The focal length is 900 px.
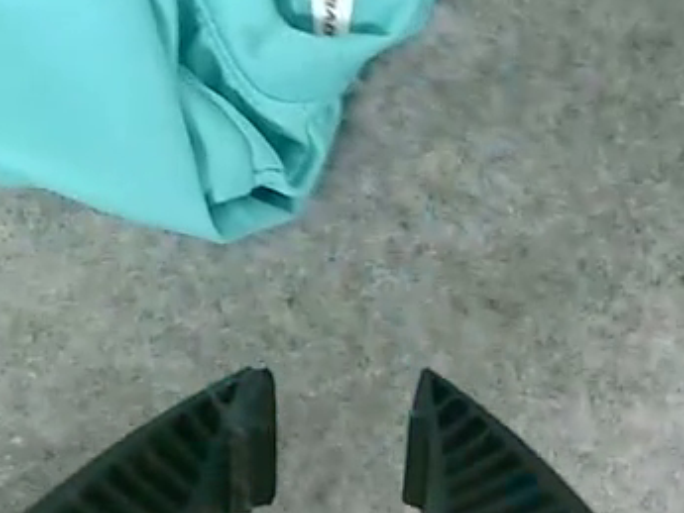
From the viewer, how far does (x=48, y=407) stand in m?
0.250

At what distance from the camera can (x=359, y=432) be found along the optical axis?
263mm

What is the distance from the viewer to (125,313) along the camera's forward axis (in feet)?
0.800

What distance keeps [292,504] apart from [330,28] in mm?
142

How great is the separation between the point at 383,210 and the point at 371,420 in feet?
0.208

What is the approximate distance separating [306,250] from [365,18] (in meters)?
0.070

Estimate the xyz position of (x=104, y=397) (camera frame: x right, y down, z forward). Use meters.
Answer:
(-0.067, 0.040, 0.251)

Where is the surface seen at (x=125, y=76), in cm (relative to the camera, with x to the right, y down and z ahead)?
(-5.0, -4.2, 20.6)

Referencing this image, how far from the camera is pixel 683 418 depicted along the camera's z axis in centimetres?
27.3

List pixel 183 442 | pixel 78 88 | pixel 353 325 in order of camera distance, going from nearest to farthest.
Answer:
pixel 183 442
pixel 78 88
pixel 353 325

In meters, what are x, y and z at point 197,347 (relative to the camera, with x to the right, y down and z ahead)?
(-0.040, 0.025, 0.249)

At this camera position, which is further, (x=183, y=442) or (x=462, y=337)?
(x=462, y=337)

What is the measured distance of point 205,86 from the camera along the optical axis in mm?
212

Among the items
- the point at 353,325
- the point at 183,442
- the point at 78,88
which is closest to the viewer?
the point at 183,442

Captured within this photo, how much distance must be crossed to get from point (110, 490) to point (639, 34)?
0.187m

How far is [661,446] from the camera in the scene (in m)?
0.276

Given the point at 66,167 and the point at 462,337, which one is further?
the point at 462,337

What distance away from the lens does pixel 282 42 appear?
20.0 centimetres

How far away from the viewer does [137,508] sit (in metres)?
0.102

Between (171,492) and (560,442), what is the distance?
0.188m

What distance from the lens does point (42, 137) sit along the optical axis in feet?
0.683

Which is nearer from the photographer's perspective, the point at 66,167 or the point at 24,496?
the point at 66,167

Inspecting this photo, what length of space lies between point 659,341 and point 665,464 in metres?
0.041
